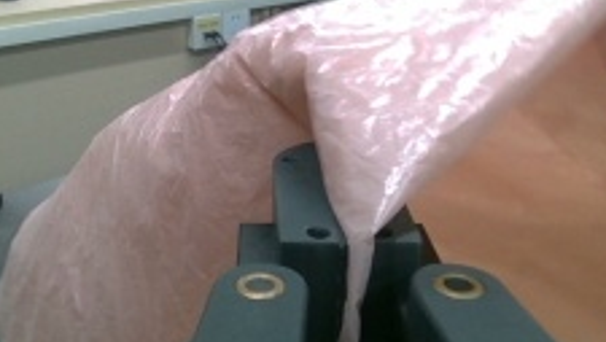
what is distance of the surface at (216, 52) to the camera
(1) 5.0 feet
(2) 2.4 feet
Answer: 1
the depth at the surface at (173, 33)?
(1) 2.6 feet
(2) 1.5 feet
(3) 4.6 feet
(4) 0.8 feet
Answer: 3
Need the farther of the surface at (362, 265) and the surface at (79, 1) from the camera.
(1) the surface at (362, 265)
(2) the surface at (79, 1)
Answer: 2
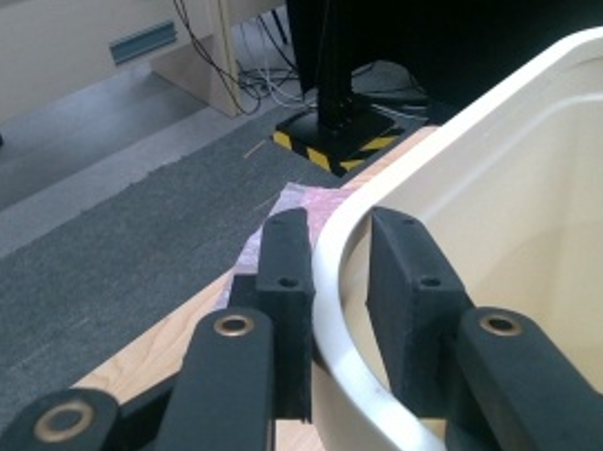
what is distance of the surface at (265, 61) to the camera
(1) 13.1 feet
(2) 6.6 feet
(3) 51.6 feet
(4) 26.0 feet
Answer: 2
the depth at the surface at (414, 43)?
(1) 2.6 feet
(2) 9.4 feet
(3) 4.9 feet
(4) 1.3 feet
Answer: 3
Need the farther of the surface at (443, 34) and the surface at (550, 32) from the camera.
(1) the surface at (443, 34)
(2) the surface at (550, 32)
Answer: 1
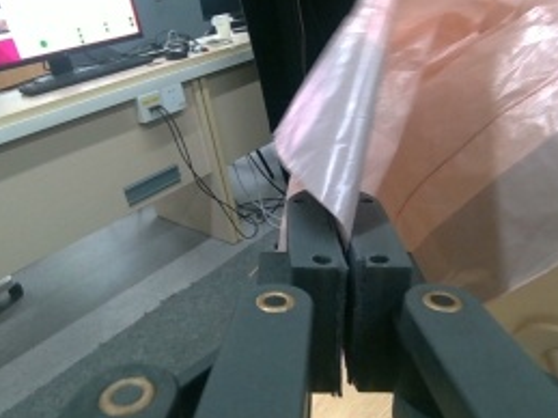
what is distance of the surface at (154, 42) to the camera
(1) 6.2 feet
(2) 12.7 feet
Answer: 1
the depth at the surface at (192, 289)?
(1) 5.4 feet
(2) 3.5 feet
Answer: 1
Need the farther of the surface at (188, 7) and the surface at (108, 87) from the camera.
(1) the surface at (188, 7)
(2) the surface at (108, 87)
Answer: 1
